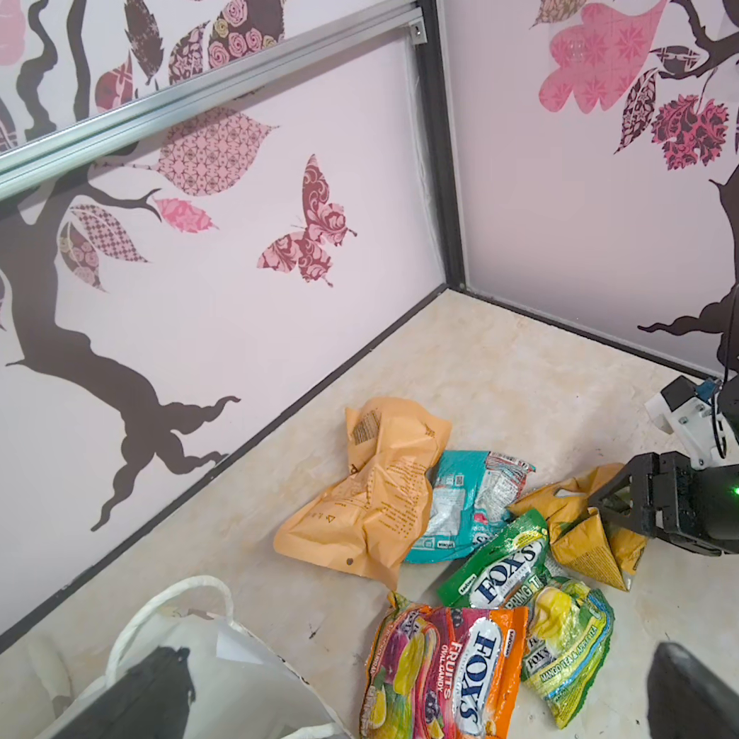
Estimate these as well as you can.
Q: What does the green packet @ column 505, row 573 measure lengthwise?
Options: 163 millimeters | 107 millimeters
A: 107 millimeters
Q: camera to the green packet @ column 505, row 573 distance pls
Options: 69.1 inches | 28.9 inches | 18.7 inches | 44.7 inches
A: 18.7 inches
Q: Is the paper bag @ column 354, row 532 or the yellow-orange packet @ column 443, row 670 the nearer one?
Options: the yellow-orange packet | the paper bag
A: the yellow-orange packet
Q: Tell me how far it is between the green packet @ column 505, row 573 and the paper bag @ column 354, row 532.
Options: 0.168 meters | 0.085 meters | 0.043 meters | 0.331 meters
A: 0.168 meters
